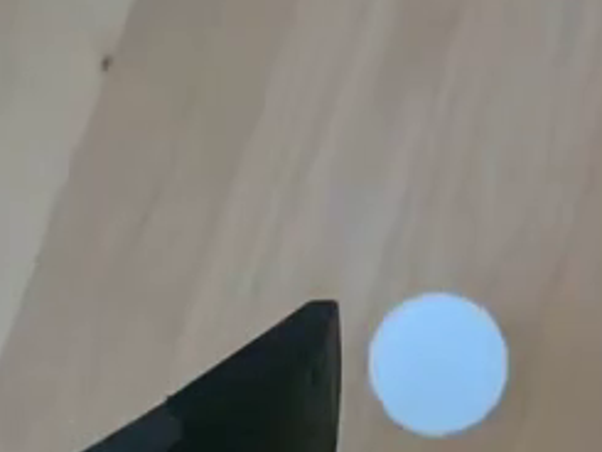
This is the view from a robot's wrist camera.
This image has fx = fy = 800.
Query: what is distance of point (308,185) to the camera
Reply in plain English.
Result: Roughly 22.2 centimeters.
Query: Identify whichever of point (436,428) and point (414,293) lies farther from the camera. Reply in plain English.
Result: Probably point (414,293).
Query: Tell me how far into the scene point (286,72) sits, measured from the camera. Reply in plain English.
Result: It's 22.7 centimeters away.
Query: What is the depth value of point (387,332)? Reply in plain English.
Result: Approximately 15.4 centimeters.
